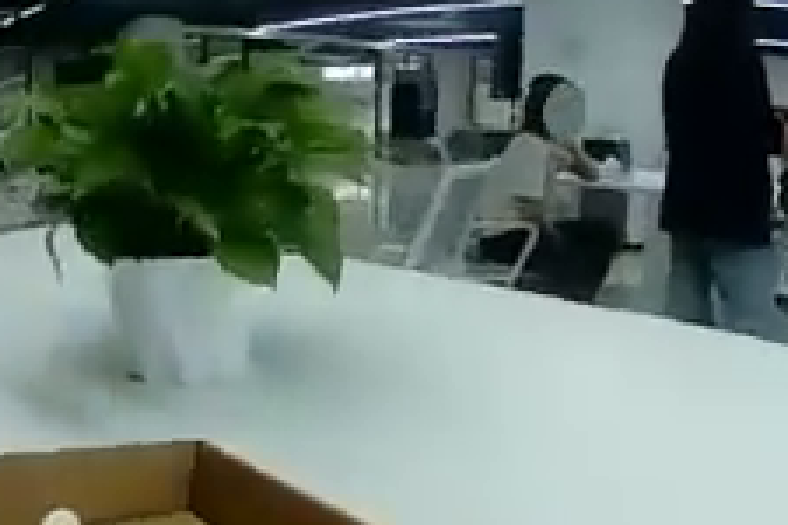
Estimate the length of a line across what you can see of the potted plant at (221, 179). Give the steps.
Physical size ≈ 25.9 cm
Edge pixels: (95, 257), (334, 111)
Apparent size = √((334 - 95)² + (257 - 111)²) = 280 px
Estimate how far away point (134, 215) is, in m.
0.624
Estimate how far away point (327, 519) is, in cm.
31.7
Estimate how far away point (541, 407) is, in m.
0.662
